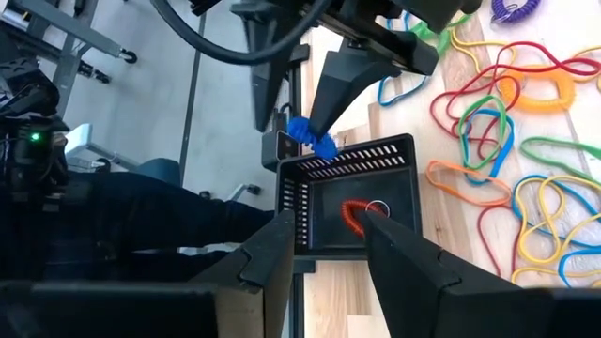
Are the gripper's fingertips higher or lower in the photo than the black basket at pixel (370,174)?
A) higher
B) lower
B)
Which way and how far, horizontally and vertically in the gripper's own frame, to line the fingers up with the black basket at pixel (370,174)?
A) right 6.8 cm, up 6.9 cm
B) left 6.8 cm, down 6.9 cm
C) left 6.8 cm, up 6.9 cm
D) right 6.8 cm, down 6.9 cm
D)
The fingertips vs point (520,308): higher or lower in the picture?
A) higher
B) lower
A)
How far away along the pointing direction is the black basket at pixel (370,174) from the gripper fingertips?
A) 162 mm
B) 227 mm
B)
